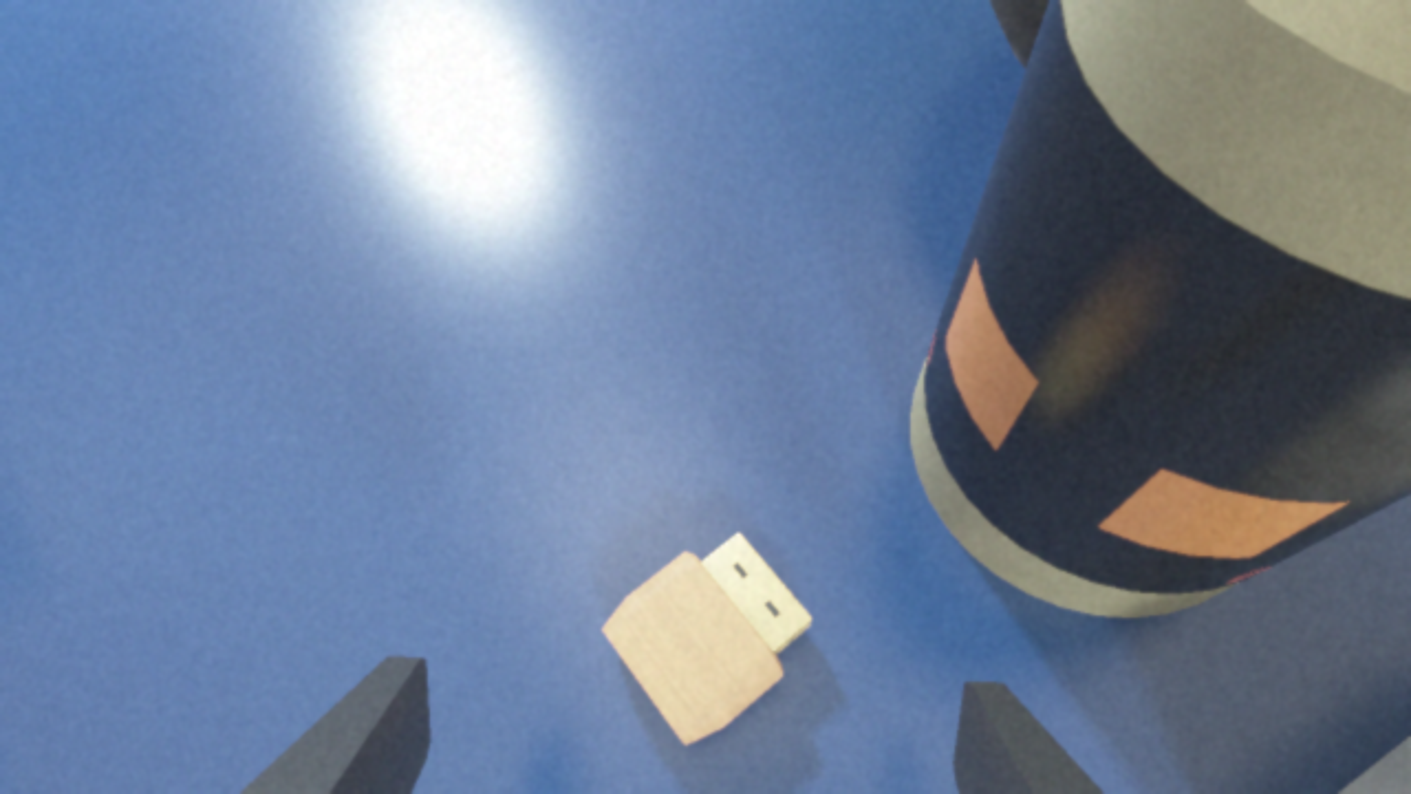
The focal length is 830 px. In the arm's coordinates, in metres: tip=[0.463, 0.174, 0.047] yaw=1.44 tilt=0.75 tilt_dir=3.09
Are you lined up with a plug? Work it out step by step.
Plug: at (708, 636)
Spot straight below the gripper: (705, 733)
Gap right in the picture ≈ 0.000 m
Gap up in the picture ≈ 0.014 m
Picture right, in the arm's axes = (cos(yaw), sin(yaw)) = (cos(1.44), sin(1.44)) = (0.130, 0.991)
Picture up, in the arm's axes = (-sin(yaw), cos(yaw)) = (-0.991, 0.130)
Move = gap right · picture right + gap up · picture up = 0.000 · (0.130, 0.991) + 0.014 · (-0.991, 0.130) = (-0.014, 0.002) m
Goal = tip + move = (0.463, 0.174) + (-0.014, 0.002) = (0.449, 0.176) m
Distance to move = √((-0.014)² + 0.002²) = 0.014 m
Lined up (within 0.02 m)? 0.014 < 0.02, so yes
